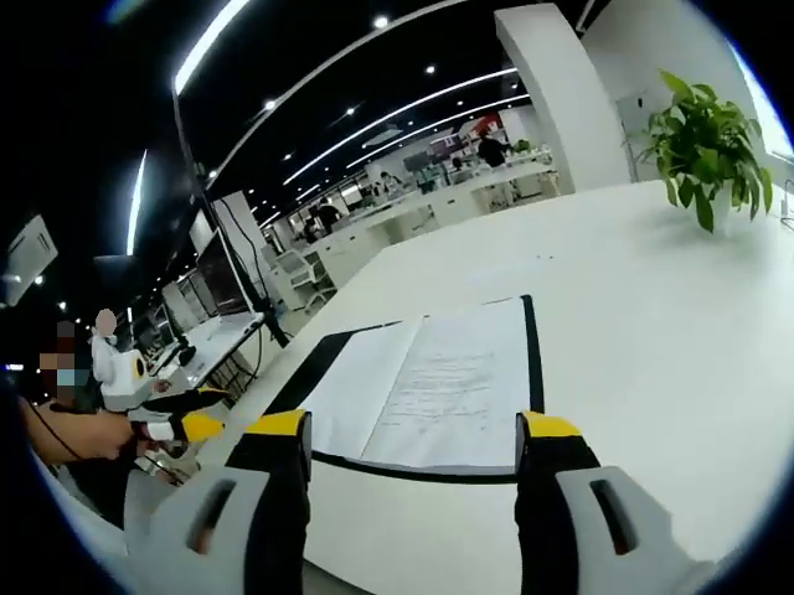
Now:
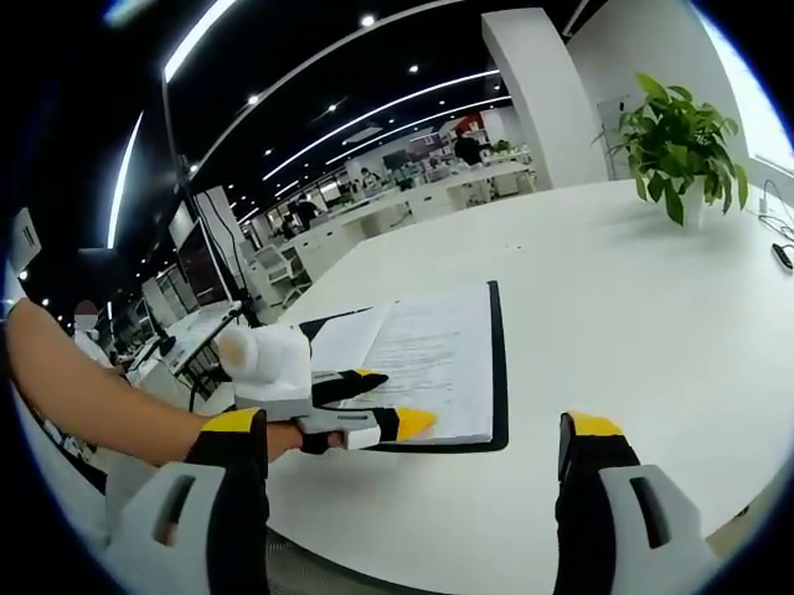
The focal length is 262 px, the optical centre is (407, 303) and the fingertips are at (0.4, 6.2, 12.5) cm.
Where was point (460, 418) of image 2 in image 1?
[496, 447]
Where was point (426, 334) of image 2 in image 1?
[458, 354]
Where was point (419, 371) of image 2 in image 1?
[453, 395]
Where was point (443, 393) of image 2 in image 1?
[478, 420]
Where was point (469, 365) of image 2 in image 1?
[505, 390]
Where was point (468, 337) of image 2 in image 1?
[503, 359]
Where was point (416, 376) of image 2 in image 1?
[449, 400]
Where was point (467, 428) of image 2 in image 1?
[504, 458]
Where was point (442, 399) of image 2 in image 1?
[477, 427]
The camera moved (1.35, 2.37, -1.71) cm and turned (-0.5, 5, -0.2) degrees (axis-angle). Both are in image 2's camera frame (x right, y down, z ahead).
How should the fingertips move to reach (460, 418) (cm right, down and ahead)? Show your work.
Match in image 1: (496, 447)
Lens distortion: too large to triangulate
Estimated depth ≈ 23.6 cm
Right of the camera ≈ 5.1 cm
Down from the camera ≈ 11.3 cm
Offset = (right, down, depth) - fingertips = (5.1, 11.3, 23.6) - (0.4, 6.2, 12.5) = (4.7, 5.1, 11.1) cm
Would closing now pinch that exact spot? no
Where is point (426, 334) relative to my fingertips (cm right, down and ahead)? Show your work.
Match in image 1: (458, 354)
Lens distortion: too large to triangulate
Estimated depth ≈ 38.7 cm
Right of the camera = (x - centre x) * depth / focal length = (426 - 407) * 38.7 / 262 = 2.8 cm
Down from the camera = (y - centre y) * depth / focal length = (334 - 303) * 38.7 / 262 = 4.6 cm
Offset = (right, down, depth) - fingertips = (2.8, 4.6, 38.7) - (0.4, 6.2, 12.5) = (2.4, -1.6, 26.2) cm
Would closing now pinch that exact spot? no
